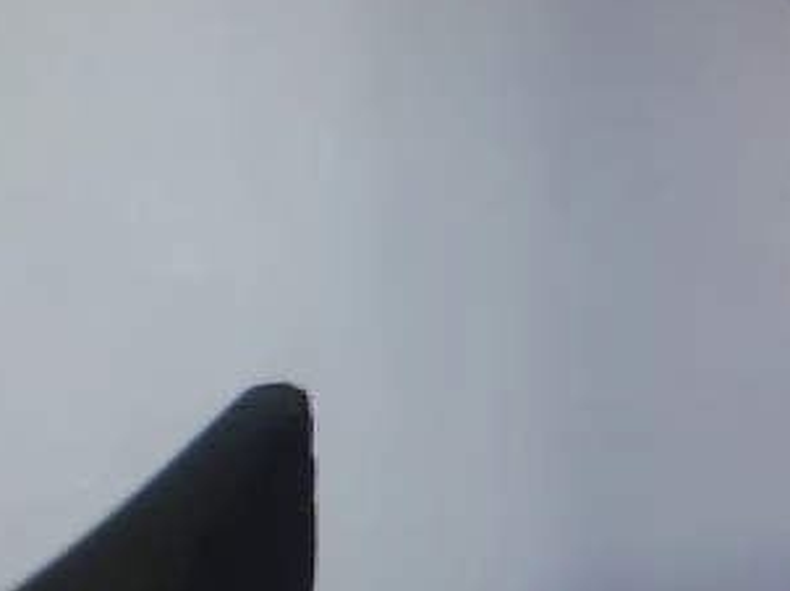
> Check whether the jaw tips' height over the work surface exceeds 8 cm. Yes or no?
yes
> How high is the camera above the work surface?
approximately 24.5 cm
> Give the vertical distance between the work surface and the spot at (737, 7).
approximately 0.0 cm
